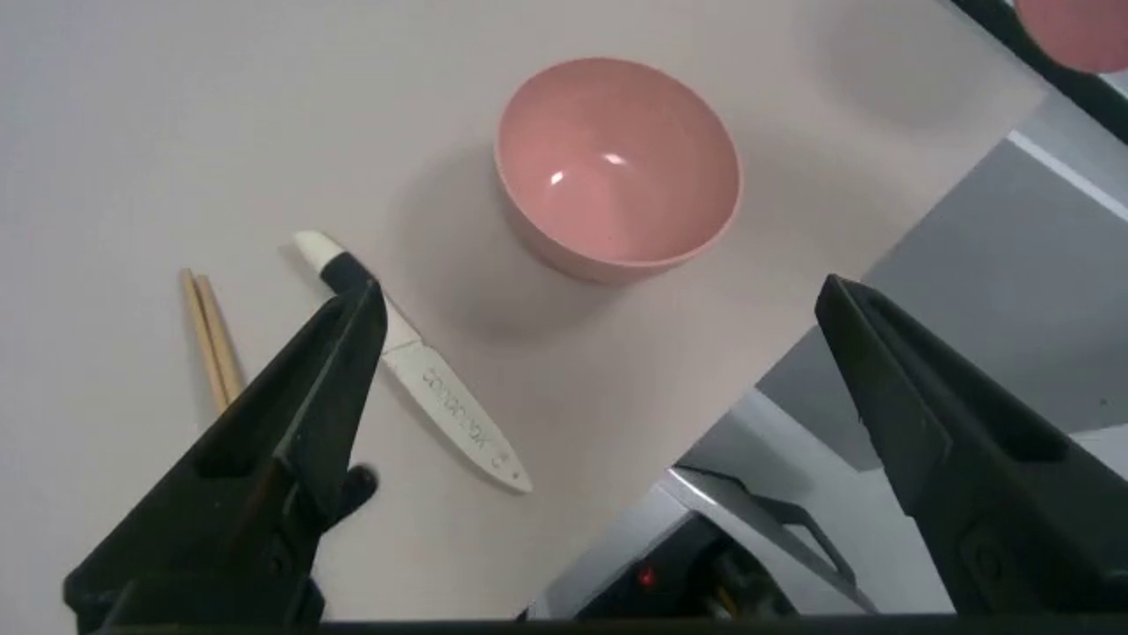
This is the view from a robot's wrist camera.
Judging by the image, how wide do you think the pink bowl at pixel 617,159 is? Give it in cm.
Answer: 13.5 centimeters
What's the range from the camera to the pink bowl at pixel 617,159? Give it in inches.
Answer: 15.1 inches
